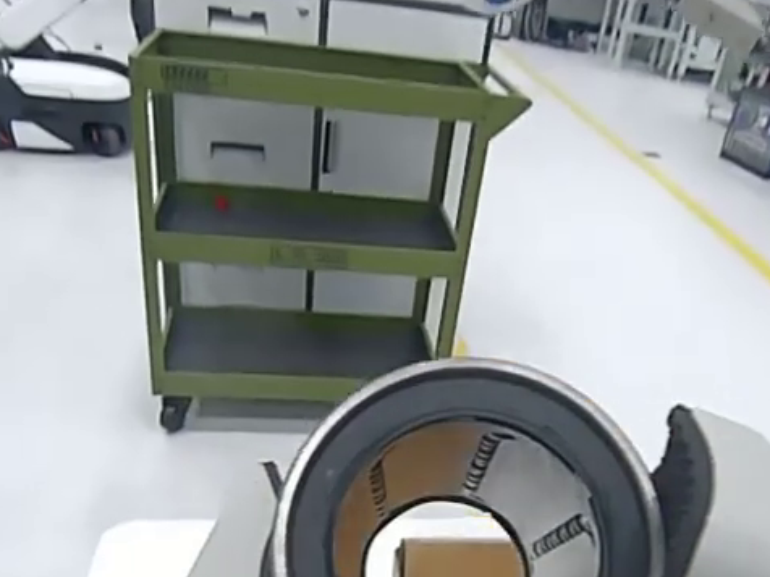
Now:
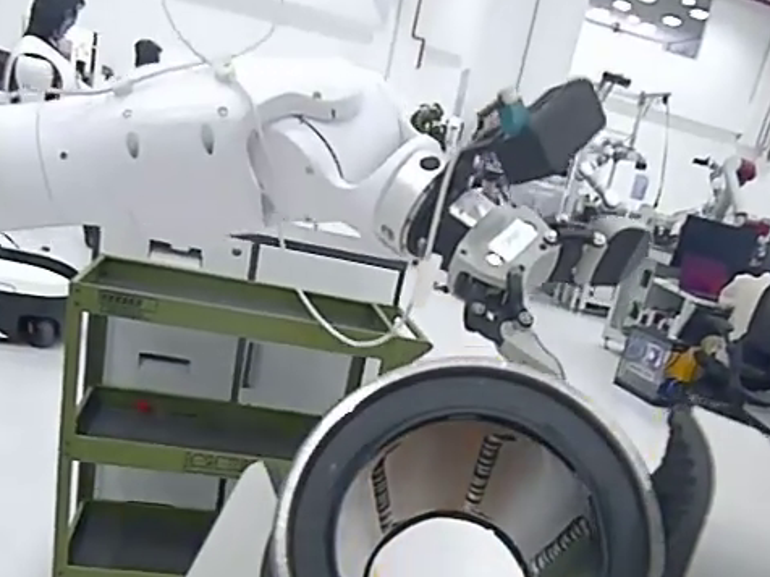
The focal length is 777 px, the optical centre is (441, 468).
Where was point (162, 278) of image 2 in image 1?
[226, 48]
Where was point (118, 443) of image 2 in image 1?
[201, 238]
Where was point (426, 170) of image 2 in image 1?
out of view
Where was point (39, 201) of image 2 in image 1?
out of view
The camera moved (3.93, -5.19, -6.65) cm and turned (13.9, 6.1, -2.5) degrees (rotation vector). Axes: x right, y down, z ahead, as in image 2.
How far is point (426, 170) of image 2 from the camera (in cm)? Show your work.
In image 1: out of view, so can't triangulate
Depth ~ 50.1 cm
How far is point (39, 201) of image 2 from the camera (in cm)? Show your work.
In image 1: out of view, so can't triangulate
Depth ~ 51.3 cm
